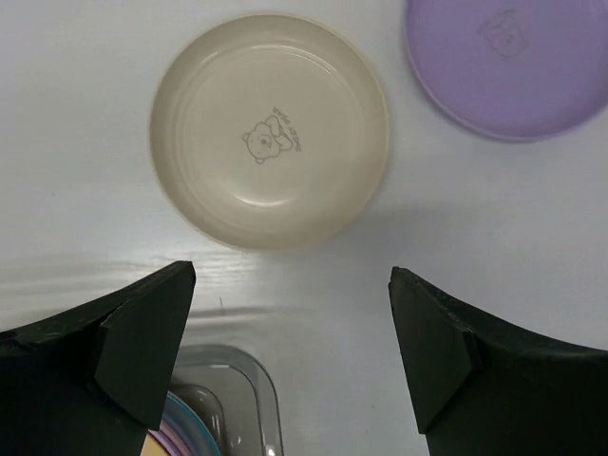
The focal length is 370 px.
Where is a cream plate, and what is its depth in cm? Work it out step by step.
Pixel: (269, 123)
Edge pixels: (150, 132), (388, 132)
Size in pixels = 388 − 150 = 238 px
Physical size ≈ 20.1 cm
Distance = focal length × physical size ÷ size in pixels = 370 × 20.1 ÷ 238 = 31.2 cm
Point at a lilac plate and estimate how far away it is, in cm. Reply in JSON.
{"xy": [516, 68], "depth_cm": 33.0}
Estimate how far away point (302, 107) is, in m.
0.330
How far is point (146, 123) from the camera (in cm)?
33.3
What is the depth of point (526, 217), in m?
0.333
